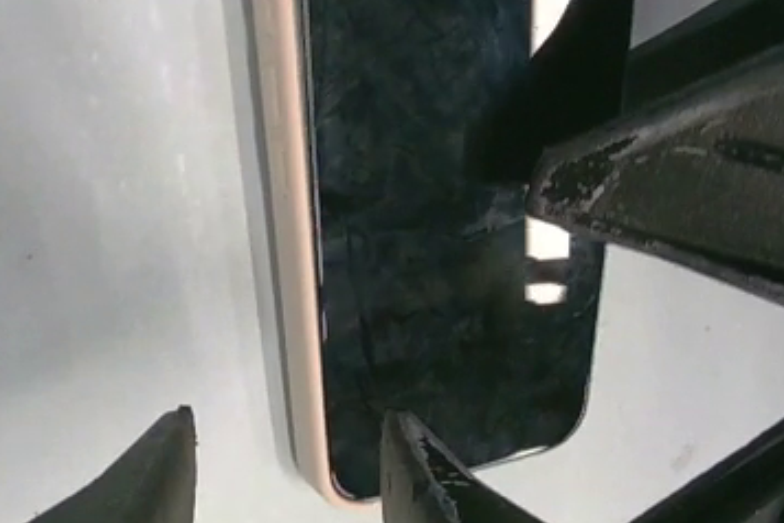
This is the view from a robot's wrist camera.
The phone case at x=271, y=124 lies ahead of the gripper tips, along the gripper axis, by five centimetres.
